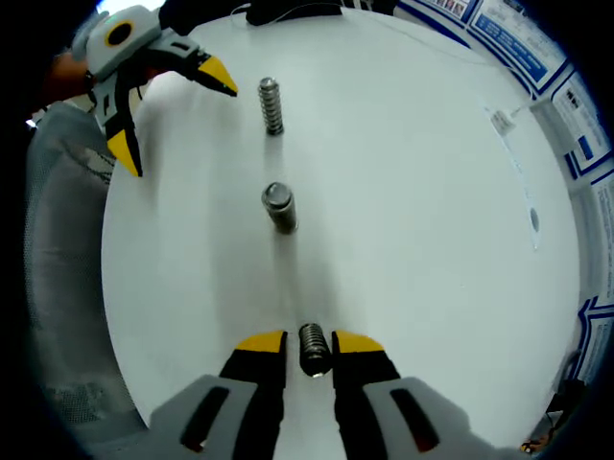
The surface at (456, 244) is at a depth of 15 cm.
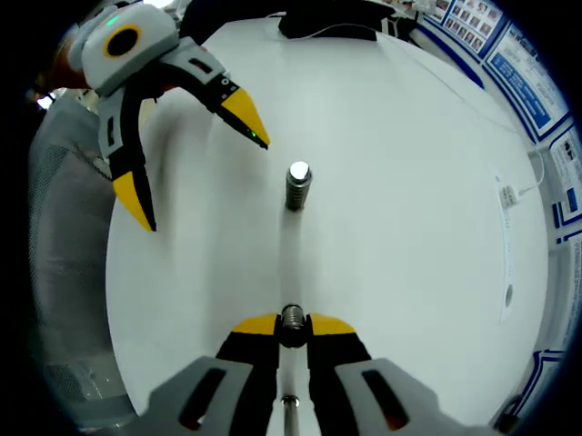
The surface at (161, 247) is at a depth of 15 cm.
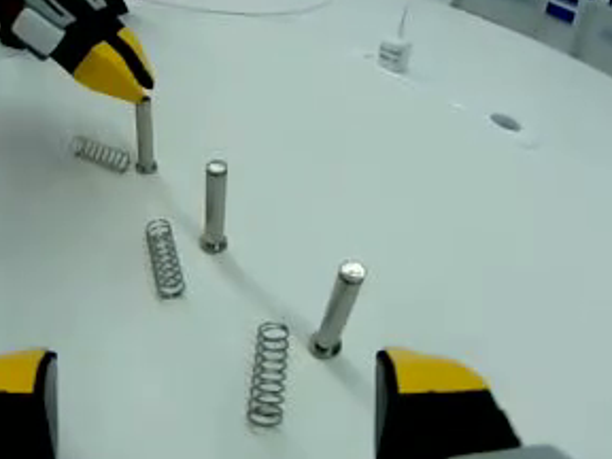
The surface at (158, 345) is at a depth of 21 cm.
